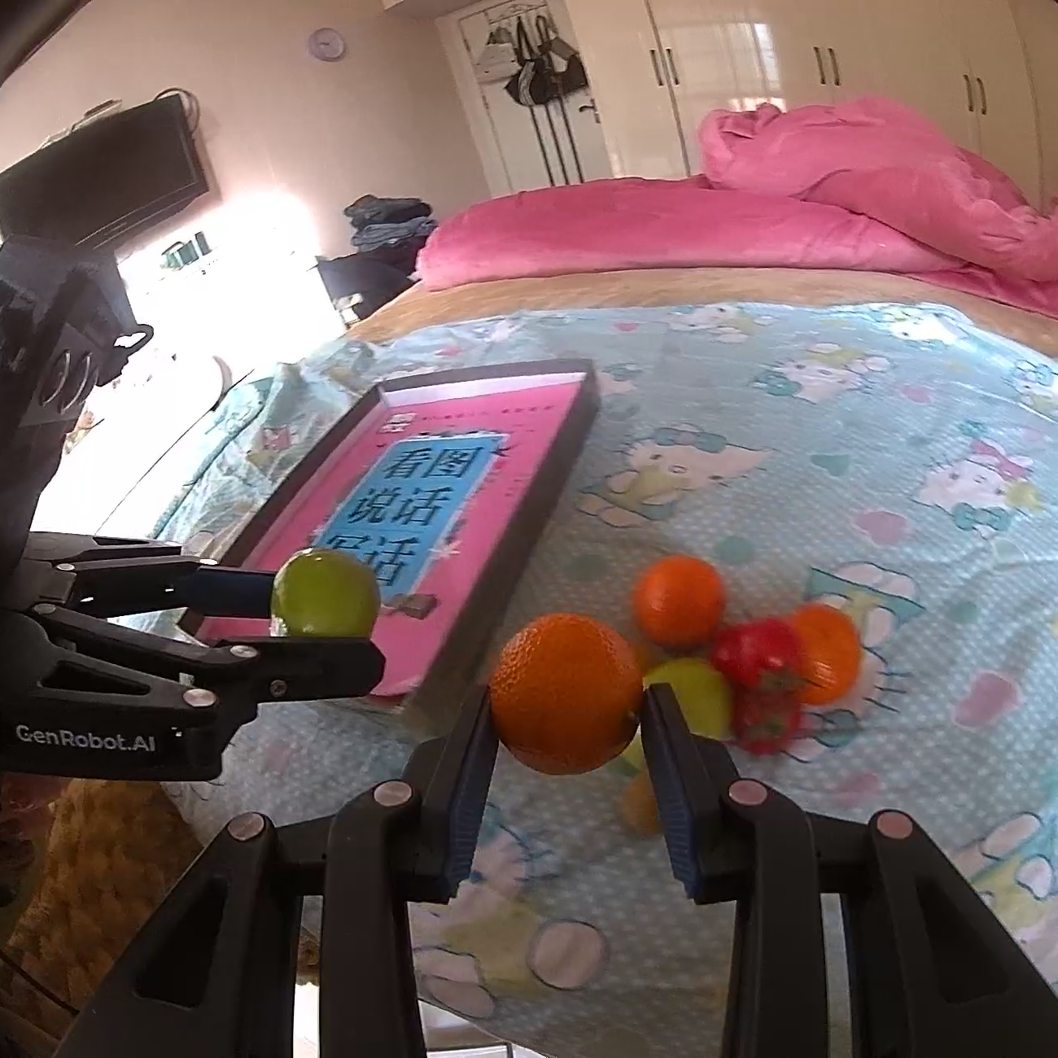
- If the orange at (x=566, y=681) and the green fruit at (x=326, y=592) were swept rightward together in the camera's view, which of the green fruit at (x=326, y=592) or the orange at (x=566, y=681) would be at the back, liable to be bumped from behind?
= the green fruit
- Suppose I rotate this shot 90° clockwise to make it portrait. Will the orange at (x=566, y=681) sit higher or lower in the frame than the green fruit at (x=326, y=592)?
= lower
